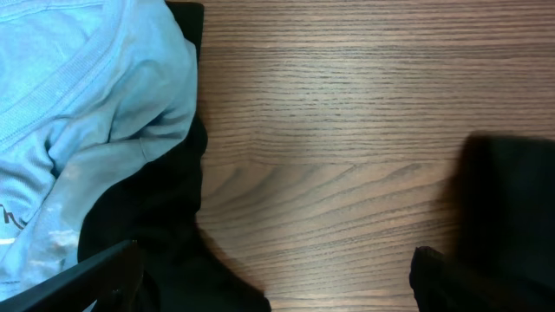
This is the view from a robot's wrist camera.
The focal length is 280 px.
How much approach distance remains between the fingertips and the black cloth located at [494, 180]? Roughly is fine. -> 13 centimeters
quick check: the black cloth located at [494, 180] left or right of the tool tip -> Right
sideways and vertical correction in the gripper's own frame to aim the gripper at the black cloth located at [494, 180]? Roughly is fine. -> 18 centimeters to the right, 5 centimeters down
